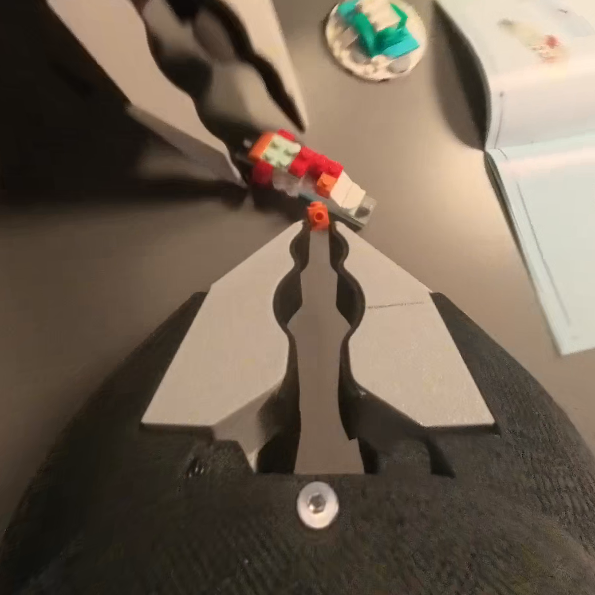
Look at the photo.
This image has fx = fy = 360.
**the surface at <556, 71> or the surface at <540, 432> nearer to camera**
surface at <540, 432>

**What's the depth of the surface at <584, 58> in this frame, in centimetres? Digits only.**
19.0

**How far does the surface at <138, 545> lie from the point of view of this shot, in centimetres? Digits only.**
5.2

**Estimate the distance that separates the surface at <556, 71> and the surface at <540, 432>. (in centimetres) Digits only.**
23.2

**Along the viewing direction, how far away is the surface at <444, 213>, in centimetres? Digits only.**
19.9

**Is the surface at <513, 312> more than 48cm from where the picture was taken?**
No.

**What's the z-distance of the surface at <171, 1> from the camera, in centimetres? Digits only.**
17.1

